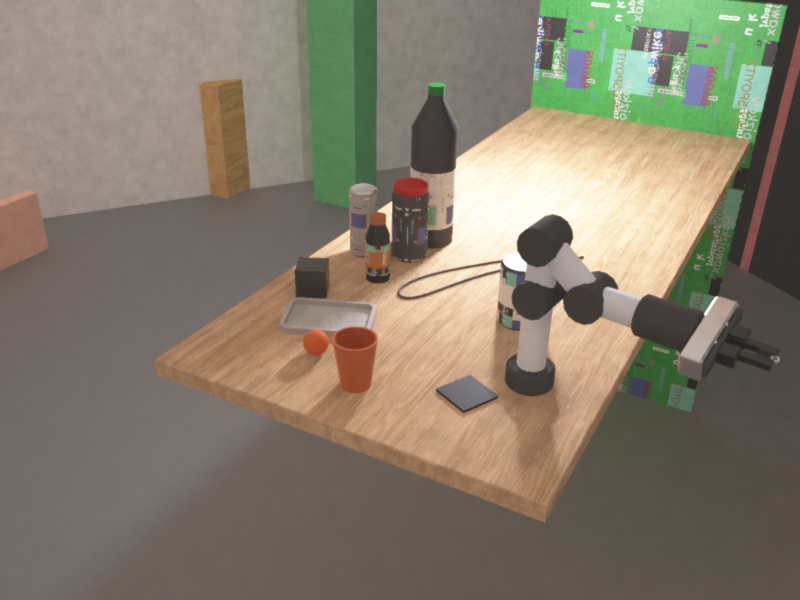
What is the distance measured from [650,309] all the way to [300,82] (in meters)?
3.47

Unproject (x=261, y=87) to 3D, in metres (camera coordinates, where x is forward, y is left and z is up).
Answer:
(4.119, 0.703, 1.079)

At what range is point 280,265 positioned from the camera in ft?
11.68

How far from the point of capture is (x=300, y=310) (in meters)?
1.37

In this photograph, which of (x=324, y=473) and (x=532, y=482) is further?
(x=324, y=473)

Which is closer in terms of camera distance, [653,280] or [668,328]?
[668,328]

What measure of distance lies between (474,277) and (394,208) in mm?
195

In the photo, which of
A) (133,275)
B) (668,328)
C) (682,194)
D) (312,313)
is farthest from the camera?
(133,275)

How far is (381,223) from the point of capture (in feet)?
4.66

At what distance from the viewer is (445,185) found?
1.54 m

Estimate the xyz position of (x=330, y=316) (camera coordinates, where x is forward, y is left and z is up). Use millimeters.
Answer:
(1358, 116, -28)

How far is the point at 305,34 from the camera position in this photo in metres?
4.09

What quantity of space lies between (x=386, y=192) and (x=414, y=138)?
2832mm

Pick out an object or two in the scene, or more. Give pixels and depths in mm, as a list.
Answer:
- bottle (377, 249): 1435 mm
- tray (326, 315): 1360 mm

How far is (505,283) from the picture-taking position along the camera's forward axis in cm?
130.3

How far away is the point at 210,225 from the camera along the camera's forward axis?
3.92 meters

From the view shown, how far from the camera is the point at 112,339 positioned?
9.879 ft

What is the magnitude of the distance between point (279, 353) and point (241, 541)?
1075 mm
